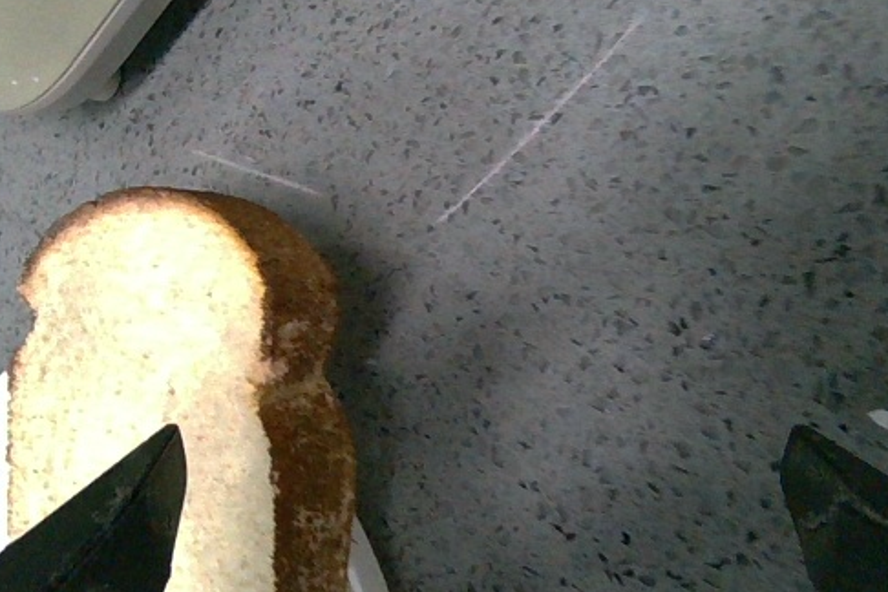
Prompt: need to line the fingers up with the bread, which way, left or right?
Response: I'd say left.

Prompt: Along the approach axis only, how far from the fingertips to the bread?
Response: Approx. 42mm.

